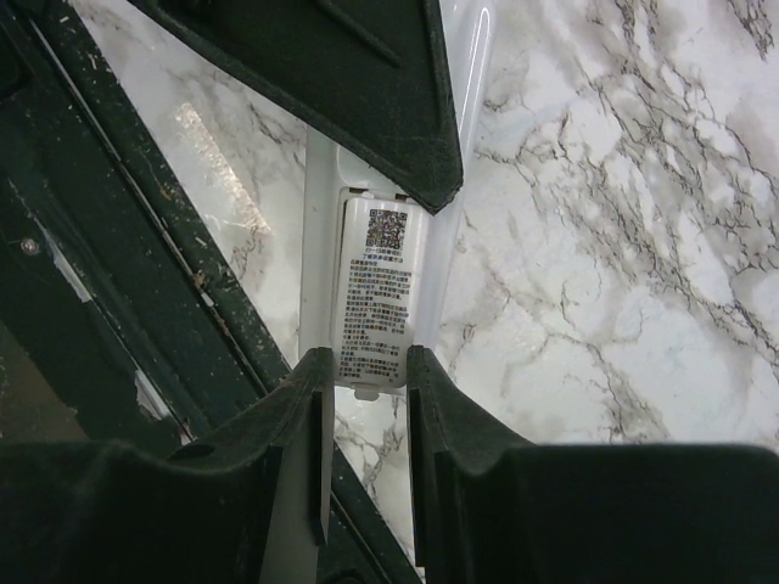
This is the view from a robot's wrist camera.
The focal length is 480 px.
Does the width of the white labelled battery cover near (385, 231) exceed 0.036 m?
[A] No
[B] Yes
A

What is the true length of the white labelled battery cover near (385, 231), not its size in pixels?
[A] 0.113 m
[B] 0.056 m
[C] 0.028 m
B

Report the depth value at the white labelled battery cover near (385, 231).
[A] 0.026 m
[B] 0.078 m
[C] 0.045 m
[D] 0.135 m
D

